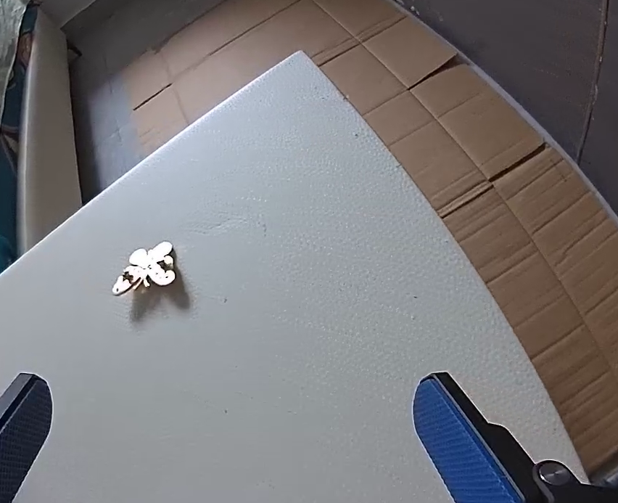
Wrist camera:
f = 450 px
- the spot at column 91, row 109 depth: 115.4 cm
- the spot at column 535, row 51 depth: 54.0 cm
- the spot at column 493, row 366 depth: 15.3 cm
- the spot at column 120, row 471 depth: 19.0 cm
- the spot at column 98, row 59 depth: 128.1 cm
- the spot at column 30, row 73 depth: 87.7 cm
